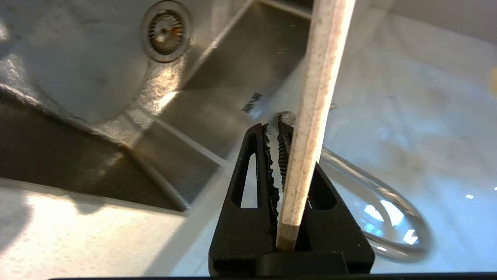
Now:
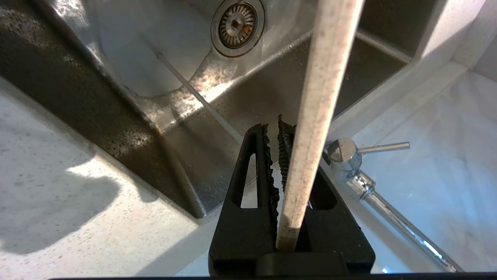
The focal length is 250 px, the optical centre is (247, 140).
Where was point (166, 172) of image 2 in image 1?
[144, 181]
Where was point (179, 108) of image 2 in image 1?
[139, 120]
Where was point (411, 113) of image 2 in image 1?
[345, 67]
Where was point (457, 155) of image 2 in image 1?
[387, 95]
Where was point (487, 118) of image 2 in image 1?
[407, 55]
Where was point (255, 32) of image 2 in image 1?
[186, 31]
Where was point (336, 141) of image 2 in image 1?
[279, 116]
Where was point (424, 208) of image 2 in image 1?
[367, 147]
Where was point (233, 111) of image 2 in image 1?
[187, 109]
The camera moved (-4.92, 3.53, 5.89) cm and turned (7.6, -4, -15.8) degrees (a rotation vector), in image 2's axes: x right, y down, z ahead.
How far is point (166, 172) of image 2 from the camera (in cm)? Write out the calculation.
In image 1: (144, 181)
Lens distortion: small
Corrected for the turn = (144, 181) rotated by (-7.6, 4, 15.8) degrees = (150, 186)
Parallax in x = 150 - 166 = -16 px
Pixels from centre = 150 - 247 = -97 px
Depth = (focal length × move right - pixels from centre × move ahead) / parallax = (250 × (-4.92) - (-97) × 5.89) / (-16) = (-1230 - (-571.33)) / (-16) = -658.67 / (-16) = 41.2 cm
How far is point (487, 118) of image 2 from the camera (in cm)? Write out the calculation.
In image 1: (407, 55)
Lens distortion: too large to triangulate
Depth by eye ≈ 50.2 cm
